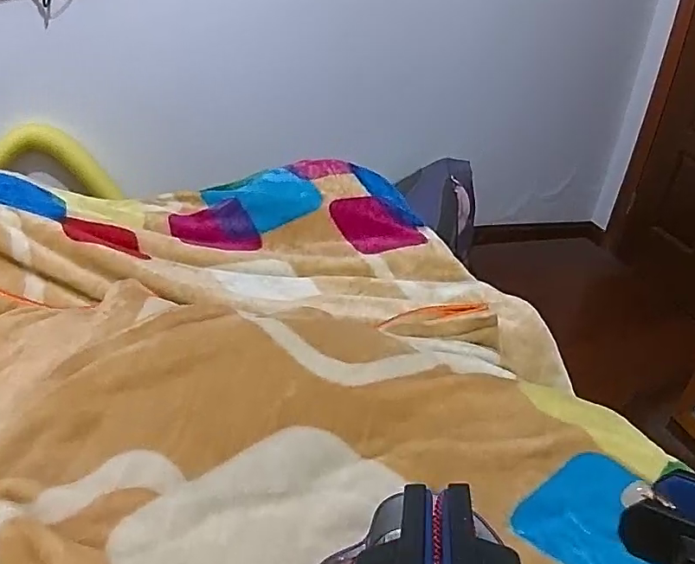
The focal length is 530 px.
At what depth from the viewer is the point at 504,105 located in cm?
164.5

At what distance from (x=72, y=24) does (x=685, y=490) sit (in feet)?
4.516

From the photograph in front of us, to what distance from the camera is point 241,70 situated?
127.9cm

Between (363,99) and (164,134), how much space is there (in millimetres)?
553

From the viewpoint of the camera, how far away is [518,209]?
76.06 inches

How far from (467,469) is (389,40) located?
4.409 ft

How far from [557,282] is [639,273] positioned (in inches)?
17.39

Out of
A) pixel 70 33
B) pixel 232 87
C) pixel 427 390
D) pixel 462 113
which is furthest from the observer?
pixel 462 113

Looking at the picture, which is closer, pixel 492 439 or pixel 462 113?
pixel 492 439

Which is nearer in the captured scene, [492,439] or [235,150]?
[492,439]

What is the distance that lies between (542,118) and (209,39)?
3.766 ft

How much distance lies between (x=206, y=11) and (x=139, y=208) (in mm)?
721

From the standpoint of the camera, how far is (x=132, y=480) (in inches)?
10.52

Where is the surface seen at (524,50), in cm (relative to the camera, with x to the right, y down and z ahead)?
(53.4, -77.4, 155.2)

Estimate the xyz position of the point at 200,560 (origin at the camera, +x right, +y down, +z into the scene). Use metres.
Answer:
(-0.080, 0.136, 0.236)

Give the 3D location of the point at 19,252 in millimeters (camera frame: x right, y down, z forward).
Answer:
(-343, -44, 478)

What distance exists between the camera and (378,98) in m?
1.471

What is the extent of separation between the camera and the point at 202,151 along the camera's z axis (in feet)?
4.440

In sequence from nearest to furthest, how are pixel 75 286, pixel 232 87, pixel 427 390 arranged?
pixel 427 390 < pixel 75 286 < pixel 232 87

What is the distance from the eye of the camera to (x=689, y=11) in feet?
4.950

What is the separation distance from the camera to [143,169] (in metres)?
1.307

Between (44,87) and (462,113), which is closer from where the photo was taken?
(44,87)

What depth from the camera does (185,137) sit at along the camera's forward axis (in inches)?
51.78
